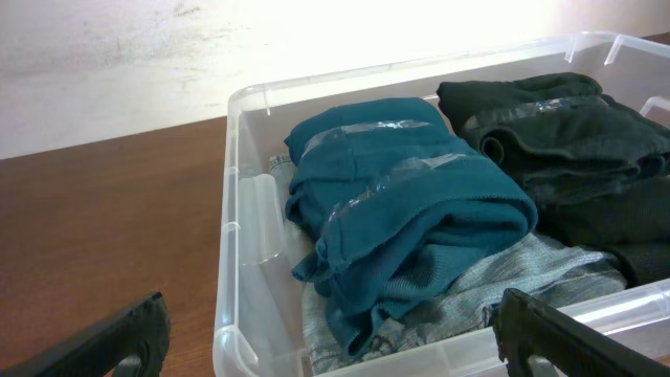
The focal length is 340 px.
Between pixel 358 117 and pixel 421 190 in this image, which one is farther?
pixel 358 117

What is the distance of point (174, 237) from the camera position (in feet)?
1.17

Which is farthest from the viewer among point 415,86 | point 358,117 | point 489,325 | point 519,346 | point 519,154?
point 415,86

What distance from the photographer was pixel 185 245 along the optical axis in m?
0.35

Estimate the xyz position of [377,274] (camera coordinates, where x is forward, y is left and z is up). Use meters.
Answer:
(0.174, -0.021, -0.044)

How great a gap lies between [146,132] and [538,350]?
63.0 centimetres

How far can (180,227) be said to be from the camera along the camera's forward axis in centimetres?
36.9

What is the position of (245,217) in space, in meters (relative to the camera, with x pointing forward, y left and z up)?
(0.201, 0.054, -0.016)

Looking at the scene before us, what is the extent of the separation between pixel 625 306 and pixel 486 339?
0.06m

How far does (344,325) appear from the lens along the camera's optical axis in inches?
7.44

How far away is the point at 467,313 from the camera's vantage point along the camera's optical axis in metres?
0.17

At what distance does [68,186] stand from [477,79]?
53.9cm

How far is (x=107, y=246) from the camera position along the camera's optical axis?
0.36m

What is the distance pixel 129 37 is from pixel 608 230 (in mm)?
596

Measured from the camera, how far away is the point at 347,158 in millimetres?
236

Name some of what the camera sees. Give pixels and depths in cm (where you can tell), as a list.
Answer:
- black clothes (565, 136): 22.2 cm
- teal clothes (408, 208): 17.3 cm
- container (243, 225)

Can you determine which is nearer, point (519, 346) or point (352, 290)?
point (519, 346)

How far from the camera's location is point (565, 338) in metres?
0.07
